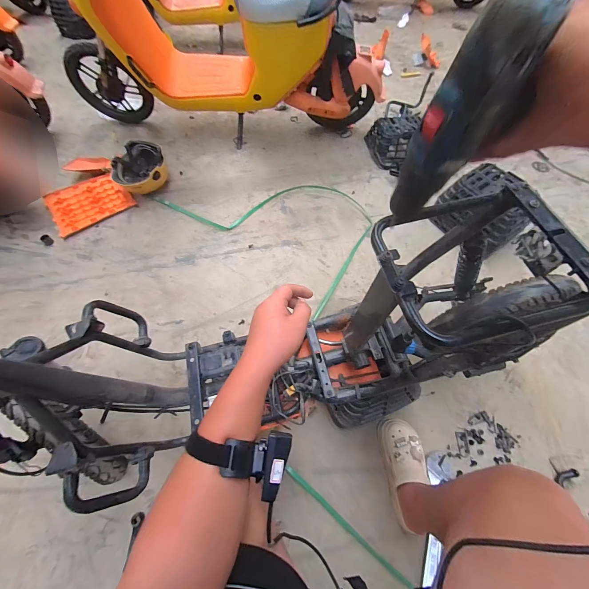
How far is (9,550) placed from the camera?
2.246 feet

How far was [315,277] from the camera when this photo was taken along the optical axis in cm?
112.2

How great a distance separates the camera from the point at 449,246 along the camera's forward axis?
1.801 ft

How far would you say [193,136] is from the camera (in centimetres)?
156.7

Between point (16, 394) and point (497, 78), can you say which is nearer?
point (497, 78)

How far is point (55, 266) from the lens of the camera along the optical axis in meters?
1.166

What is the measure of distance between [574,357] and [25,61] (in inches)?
130.22

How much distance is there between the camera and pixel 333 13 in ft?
3.404

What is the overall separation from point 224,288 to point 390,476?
2.705ft

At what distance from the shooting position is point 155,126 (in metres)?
1.582

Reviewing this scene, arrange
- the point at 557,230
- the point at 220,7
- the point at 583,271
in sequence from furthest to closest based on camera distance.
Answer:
the point at 220,7
the point at 557,230
the point at 583,271

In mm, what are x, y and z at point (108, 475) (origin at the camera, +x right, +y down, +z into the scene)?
(-394, 382, 597)

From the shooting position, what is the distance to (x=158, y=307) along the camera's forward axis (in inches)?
41.47

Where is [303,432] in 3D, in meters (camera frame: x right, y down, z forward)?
(0.027, 0.429, 0.878)

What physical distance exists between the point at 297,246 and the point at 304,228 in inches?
4.09

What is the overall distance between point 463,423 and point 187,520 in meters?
0.869

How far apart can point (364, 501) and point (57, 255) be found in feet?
4.753

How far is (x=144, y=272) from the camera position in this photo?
111.6 centimetres

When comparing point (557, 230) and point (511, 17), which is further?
point (557, 230)

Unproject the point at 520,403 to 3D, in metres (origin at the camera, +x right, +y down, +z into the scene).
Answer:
(0.722, 0.347, 0.900)

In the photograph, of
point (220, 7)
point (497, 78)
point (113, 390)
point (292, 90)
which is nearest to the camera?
point (497, 78)

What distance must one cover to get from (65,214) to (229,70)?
1.018 meters
